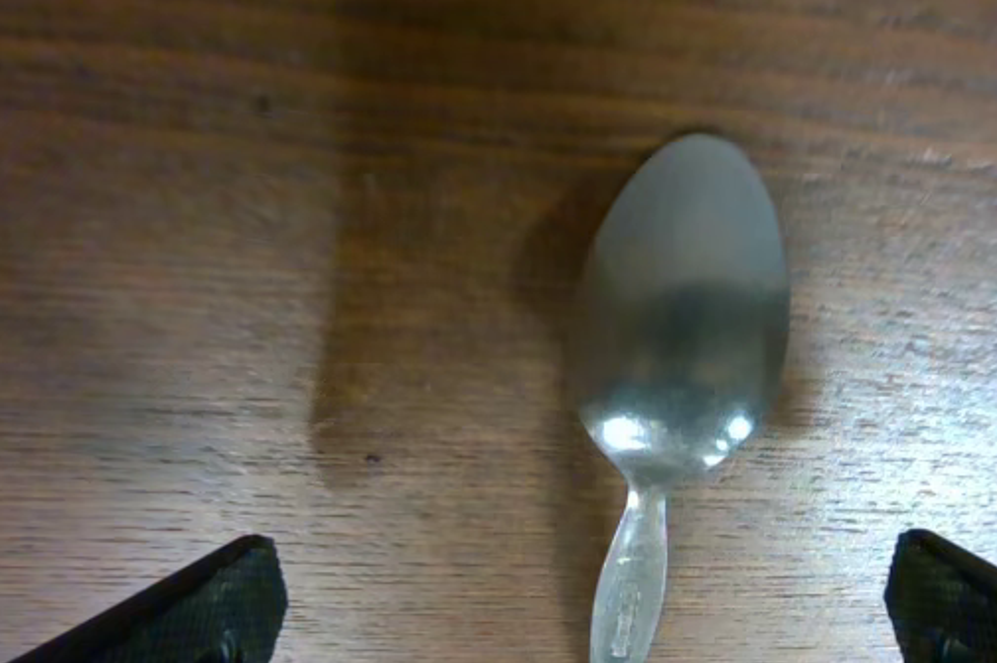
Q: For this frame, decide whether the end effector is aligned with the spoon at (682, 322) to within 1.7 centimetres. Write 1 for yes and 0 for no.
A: 0
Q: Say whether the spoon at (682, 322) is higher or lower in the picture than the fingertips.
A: higher
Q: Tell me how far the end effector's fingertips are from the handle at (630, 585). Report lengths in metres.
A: approximately 0.015 metres
